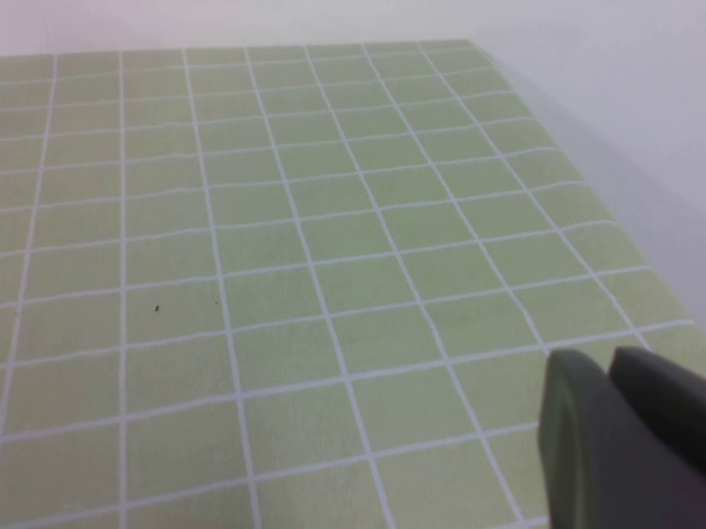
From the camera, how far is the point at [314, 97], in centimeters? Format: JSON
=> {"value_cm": 48.6}
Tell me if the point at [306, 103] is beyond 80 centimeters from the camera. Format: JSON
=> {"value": false}
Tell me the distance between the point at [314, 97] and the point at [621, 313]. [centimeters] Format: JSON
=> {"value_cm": 26.5}
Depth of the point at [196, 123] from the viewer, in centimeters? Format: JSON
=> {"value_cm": 45.1}
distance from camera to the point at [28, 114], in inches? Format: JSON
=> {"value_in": 17.7}
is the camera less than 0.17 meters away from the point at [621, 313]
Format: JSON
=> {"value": false}
